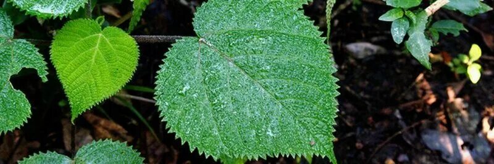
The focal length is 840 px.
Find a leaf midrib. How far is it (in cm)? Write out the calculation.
Pixel: (257, 82)
Edges: (200, 39), (312, 134)
Apparent size = sqrt((312 - 200)**2 + (134 - 39)**2) = 147 px
Actual size ~ 16.9 cm
Depth = focal length * actual size / apparent size = 840 * 16.9 / 147 = 96.6 cm
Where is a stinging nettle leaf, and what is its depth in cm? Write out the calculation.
Pixel: (92, 62)
Edges: (72, 120), (105, 28)
Apparent size = sqrt((105 - 72)**2 + (120 - 28)**2) = 98 px
Actual size ~ 11.1 cm
Depth = focal length * actual size / apparent size = 840 * 11.1 / 98 = 95.1 cm
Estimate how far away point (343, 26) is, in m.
1.410
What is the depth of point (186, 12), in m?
1.363
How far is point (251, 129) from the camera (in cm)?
93.0
